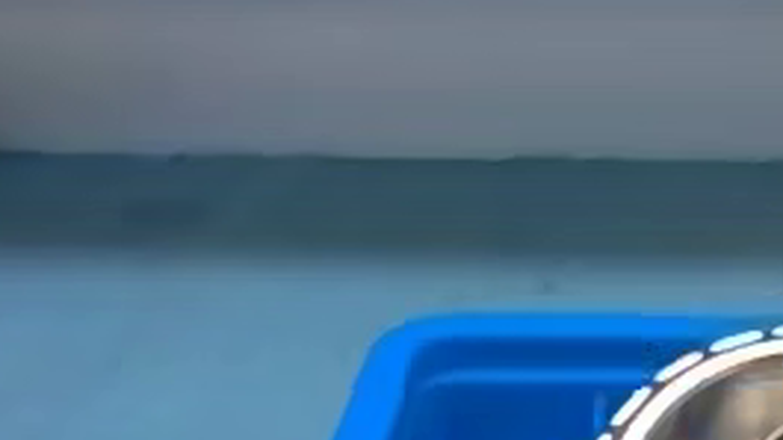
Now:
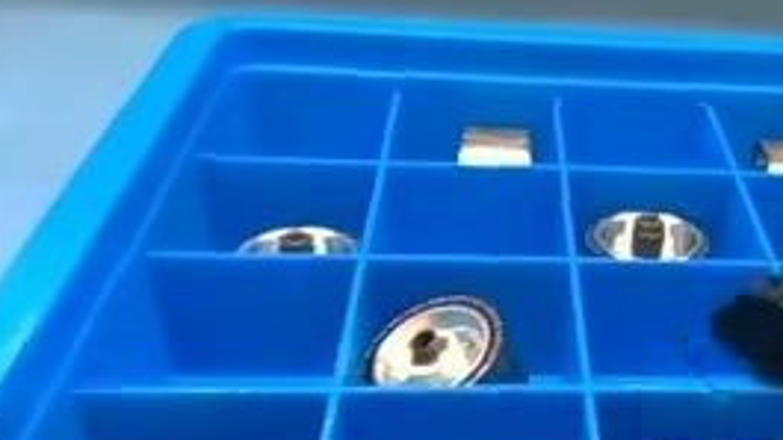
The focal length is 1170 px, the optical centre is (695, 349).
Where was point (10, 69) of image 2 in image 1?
[195, 341]
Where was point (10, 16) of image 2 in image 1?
[194, 278]
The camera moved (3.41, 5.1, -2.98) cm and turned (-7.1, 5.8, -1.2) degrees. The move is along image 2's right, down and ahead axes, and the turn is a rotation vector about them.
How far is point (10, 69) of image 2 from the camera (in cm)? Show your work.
Match in image 1: (195, 341)
Lens distortion: too large to triangulate
Depth: about 47.5 cm
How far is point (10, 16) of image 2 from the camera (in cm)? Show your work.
Match in image 1: (194, 278)
Lens distortion: too large to triangulate
Depth: about 52.1 cm
